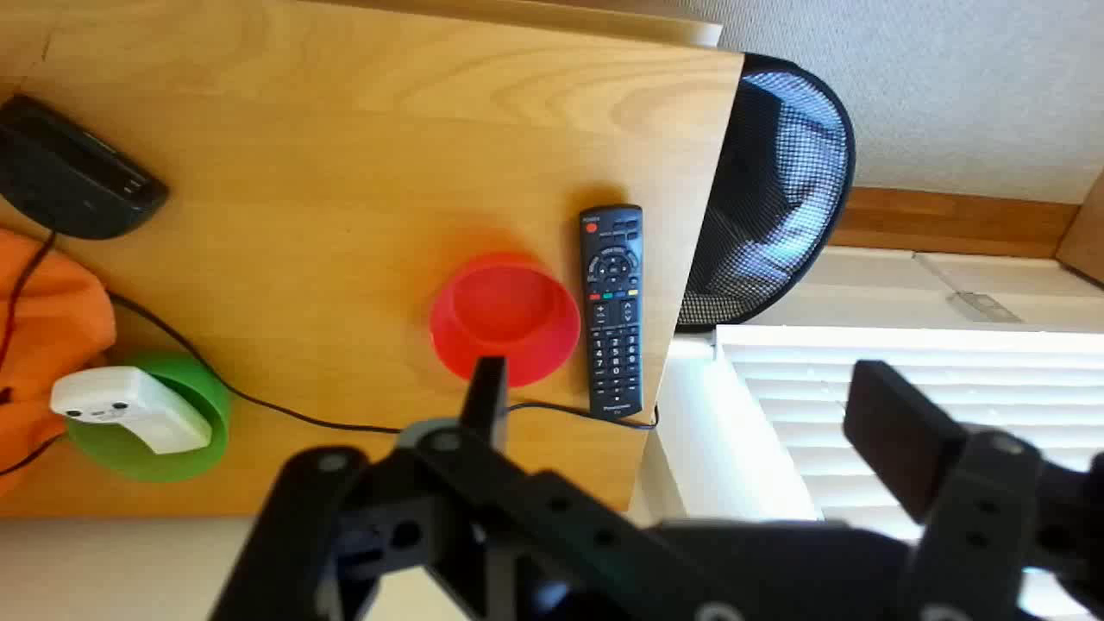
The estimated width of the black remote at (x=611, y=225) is 0.05 meters.
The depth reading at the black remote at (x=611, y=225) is 0.49 meters.
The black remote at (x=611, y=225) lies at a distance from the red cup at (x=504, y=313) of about 0.12 meters.
